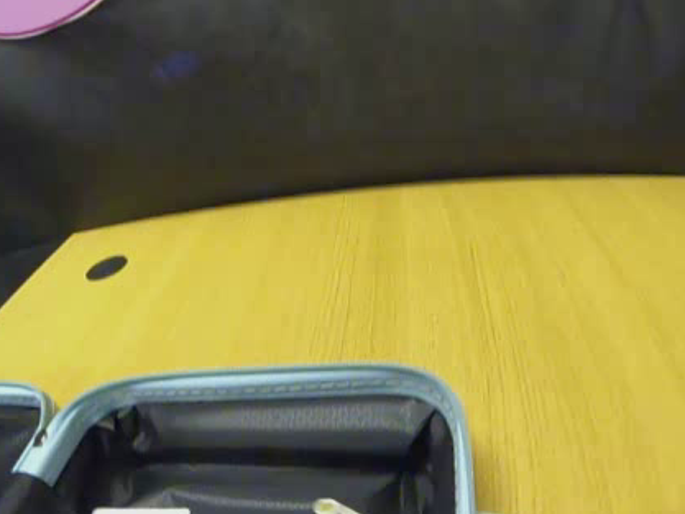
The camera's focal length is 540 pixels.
1. Where along the depth axis is pixel (4,391), counting from the camera?
[A] 952mm
[B] 541mm
[C] 308mm
[D] 1673mm
C
2. How far from the camera would you say pixel (406,414) is?
[A] 144mm
[B] 269mm
B
3. Which is nearer to the camera, would you say: pixel (422,66) or pixel (521,317)?
[A] pixel (422,66)
[B] pixel (521,317)
B
4. what depth is pixel (22,81) at
[A] 559mm
[B] 290mm
A
5. Let me know the depth of pixel (125,143).
[A] 630mm
[B] 327mm
A
6. How far does pixel (549,426) lie from the point of view of this shot?
[A] 98mm
[B] 320mm
[C] 177mm
[D] 578mm
B
